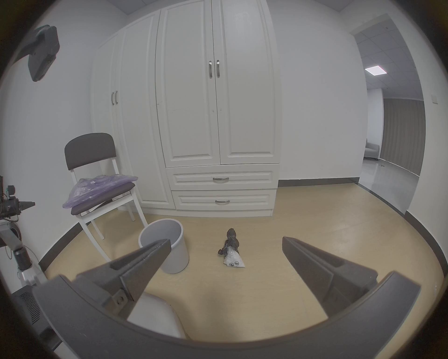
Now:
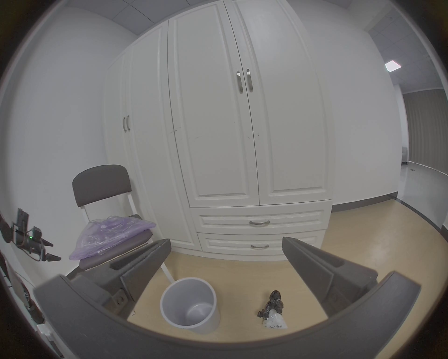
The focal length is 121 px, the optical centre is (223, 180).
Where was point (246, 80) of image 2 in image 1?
[215, 68]
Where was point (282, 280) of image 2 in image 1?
[241, 231]
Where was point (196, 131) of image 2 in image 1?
[174, 105]
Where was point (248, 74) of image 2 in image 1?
[218, 64]
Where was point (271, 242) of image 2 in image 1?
[231, 198]
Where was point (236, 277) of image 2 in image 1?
[203, 228]
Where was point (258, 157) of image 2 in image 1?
[220, 126]
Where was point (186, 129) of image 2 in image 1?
[166, 103]
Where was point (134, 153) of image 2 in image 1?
[120, 123]
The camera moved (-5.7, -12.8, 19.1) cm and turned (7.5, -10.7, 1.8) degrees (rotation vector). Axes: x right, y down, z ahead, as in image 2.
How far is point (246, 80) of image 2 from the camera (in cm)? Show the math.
Match in image 1: (215, 68)
Lens distortion: too large to triangulate
Depth ≈ 44.9 cm
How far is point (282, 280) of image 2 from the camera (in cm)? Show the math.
Match in image 1: (241, 231)
Lens distortion: too large to triangulate
Depth ≈ 53.7 cm
